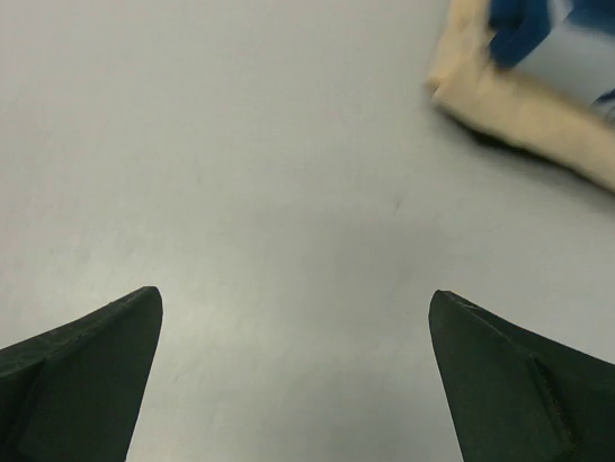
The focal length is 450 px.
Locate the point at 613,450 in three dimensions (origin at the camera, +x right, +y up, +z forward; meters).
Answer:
(0.044, -0.032, 0.063)

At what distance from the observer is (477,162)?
0.397 metres

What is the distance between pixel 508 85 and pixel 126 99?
312mm

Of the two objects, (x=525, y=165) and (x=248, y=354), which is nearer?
(x=248, y=354)

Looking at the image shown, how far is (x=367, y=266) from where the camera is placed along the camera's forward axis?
357mm

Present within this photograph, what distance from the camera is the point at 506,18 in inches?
13.23

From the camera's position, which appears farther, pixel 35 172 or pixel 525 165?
pixel 525 165

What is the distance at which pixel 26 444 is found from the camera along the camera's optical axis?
0.075 m

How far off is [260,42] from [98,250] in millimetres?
230

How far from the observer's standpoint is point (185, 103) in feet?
1.243

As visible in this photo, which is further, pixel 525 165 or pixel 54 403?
pixel 525 165

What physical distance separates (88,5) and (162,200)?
0.198m

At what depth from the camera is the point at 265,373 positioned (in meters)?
0.325

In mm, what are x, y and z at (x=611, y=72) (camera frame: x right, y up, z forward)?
(215, 112, 315)

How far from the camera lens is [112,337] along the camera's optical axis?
0.109 metres

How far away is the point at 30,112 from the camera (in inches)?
14.21

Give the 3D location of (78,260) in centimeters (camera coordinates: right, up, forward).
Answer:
(-17.3, -2.3, 33.2)

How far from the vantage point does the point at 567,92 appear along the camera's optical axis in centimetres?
33.9

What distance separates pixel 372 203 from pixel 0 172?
0.296 meters

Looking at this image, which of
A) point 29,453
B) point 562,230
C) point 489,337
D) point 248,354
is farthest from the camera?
point 562,230

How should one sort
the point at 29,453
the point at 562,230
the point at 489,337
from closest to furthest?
the point at 29,453
the point at 489,337
the point at 562,230

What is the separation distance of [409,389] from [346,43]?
30.8 centimetres

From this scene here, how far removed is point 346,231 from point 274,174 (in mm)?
76
